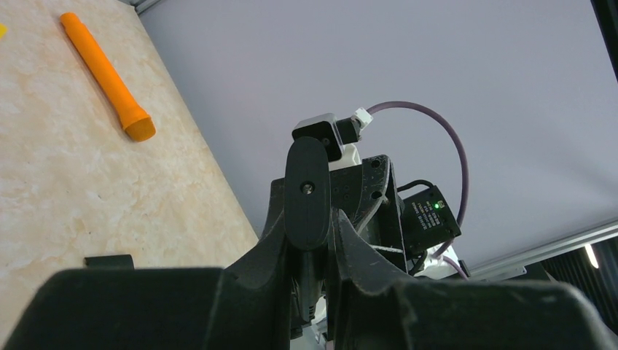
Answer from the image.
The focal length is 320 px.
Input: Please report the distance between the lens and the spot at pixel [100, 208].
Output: I'd say 448 mm.
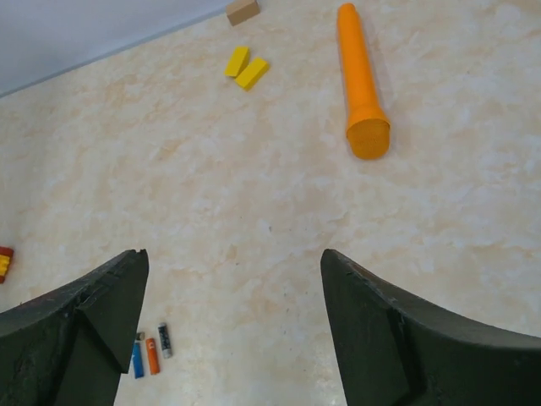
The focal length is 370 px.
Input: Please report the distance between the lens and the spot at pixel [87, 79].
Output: I'd say 701 mm.
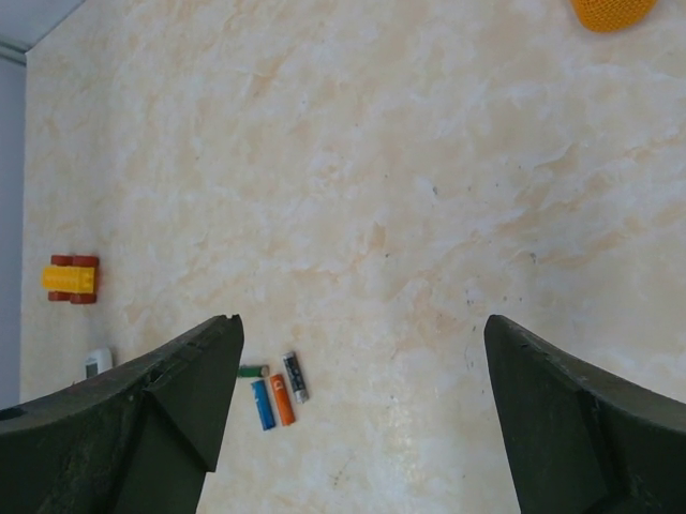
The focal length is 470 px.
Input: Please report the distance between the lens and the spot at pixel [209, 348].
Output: I'd say 122 mm.
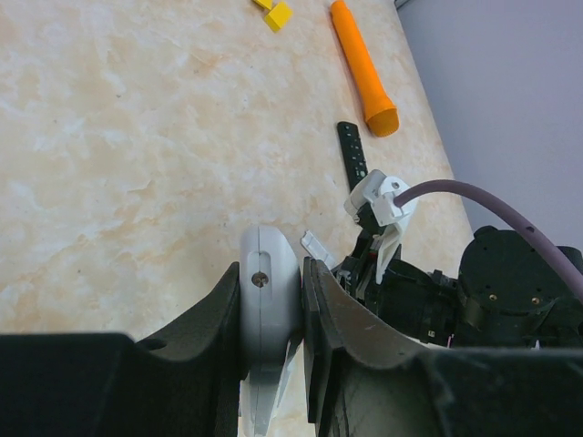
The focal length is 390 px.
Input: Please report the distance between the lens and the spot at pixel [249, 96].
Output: I'd say 469 mm.
